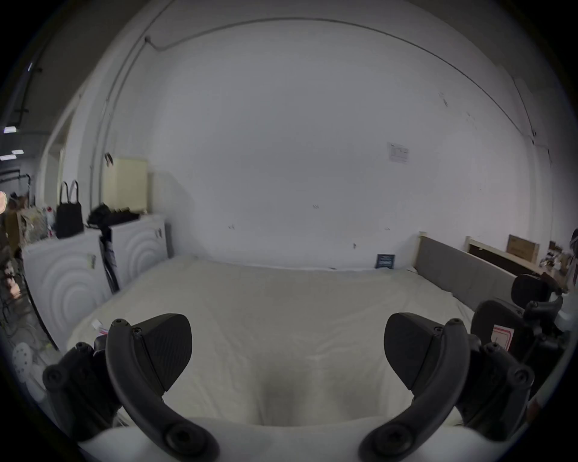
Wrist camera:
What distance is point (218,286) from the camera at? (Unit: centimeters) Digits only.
87.4

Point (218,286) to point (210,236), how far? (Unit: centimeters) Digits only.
59.7

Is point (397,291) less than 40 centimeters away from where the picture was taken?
No.

